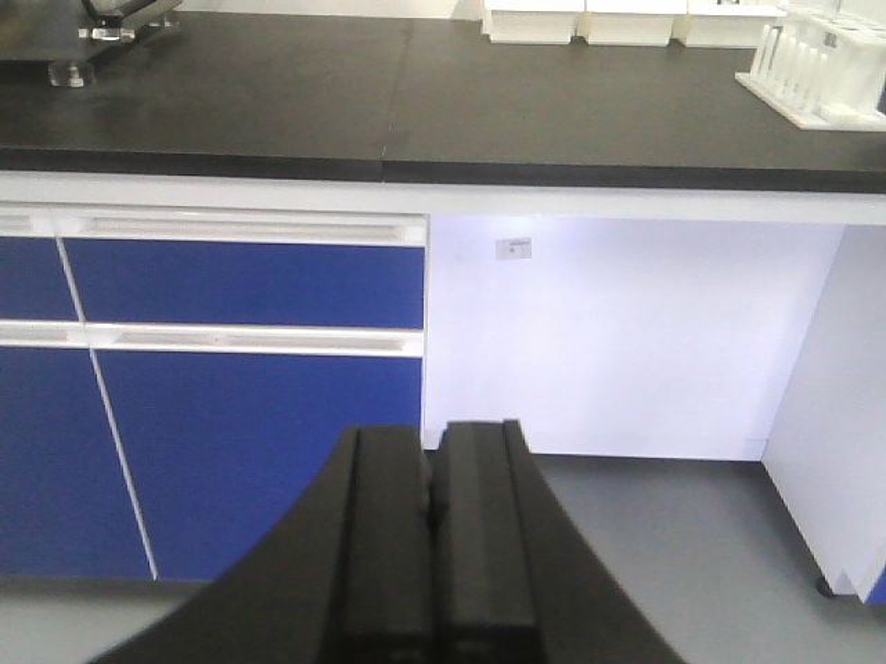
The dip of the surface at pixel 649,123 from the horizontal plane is 0°.
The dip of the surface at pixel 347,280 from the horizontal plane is 89°.
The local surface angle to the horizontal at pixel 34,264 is 89°.
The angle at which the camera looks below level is 35°.
